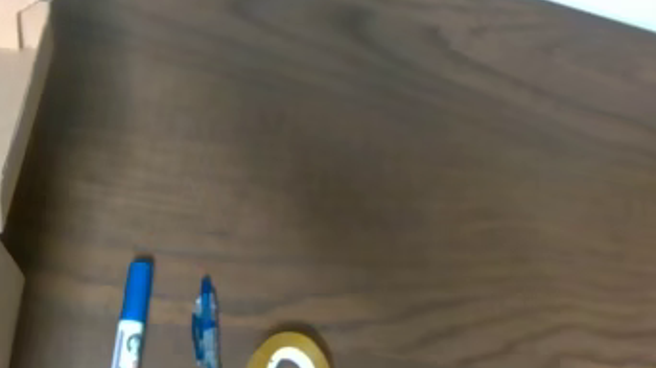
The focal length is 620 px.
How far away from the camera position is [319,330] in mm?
426

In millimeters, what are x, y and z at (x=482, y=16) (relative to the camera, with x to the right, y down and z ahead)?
(139, -151, 571)

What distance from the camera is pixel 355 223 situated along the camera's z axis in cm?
46.3

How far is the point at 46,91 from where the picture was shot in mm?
428

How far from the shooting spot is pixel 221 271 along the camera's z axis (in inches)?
16.56

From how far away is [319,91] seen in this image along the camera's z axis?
0.494 metres

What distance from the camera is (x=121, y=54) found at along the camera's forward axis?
455 mm

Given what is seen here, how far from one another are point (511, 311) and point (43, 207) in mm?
345

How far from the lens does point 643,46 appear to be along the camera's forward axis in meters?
0.620

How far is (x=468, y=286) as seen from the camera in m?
0.472

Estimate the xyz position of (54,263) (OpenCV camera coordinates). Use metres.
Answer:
(-0.175, 0.051, 0.391)

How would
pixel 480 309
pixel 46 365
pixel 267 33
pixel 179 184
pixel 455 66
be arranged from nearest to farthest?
pixel 46 365
pixel 179 184
pixel 480 309
pixel 267 33
pixel 455 66

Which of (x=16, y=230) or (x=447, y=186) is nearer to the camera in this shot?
(x=16, y=230)

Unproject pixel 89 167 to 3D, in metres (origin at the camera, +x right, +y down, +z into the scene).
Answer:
(-0.163, -0.011, 0.419)

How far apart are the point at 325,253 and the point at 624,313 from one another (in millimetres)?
255

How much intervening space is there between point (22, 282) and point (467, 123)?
1.171ft

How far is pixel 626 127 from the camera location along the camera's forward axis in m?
0.577

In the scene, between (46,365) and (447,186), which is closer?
(46,365)

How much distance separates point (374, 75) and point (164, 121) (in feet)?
0.578

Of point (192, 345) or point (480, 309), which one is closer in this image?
point (192, 345)

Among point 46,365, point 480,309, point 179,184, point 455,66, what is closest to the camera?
point 46,365

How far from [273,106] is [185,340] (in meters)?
0.186

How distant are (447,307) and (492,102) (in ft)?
0.614
